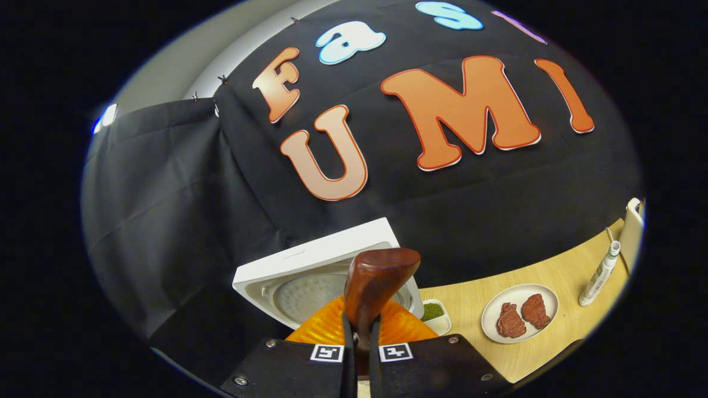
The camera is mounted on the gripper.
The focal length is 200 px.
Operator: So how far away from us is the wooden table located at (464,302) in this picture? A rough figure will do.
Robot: It's roughly 15 in from the lens.
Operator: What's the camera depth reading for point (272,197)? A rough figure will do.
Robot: Approximately 29 in.
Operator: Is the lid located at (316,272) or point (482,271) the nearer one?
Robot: The lid located at (316,272), by the look of it.
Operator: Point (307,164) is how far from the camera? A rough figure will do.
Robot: Looks like 24 in.
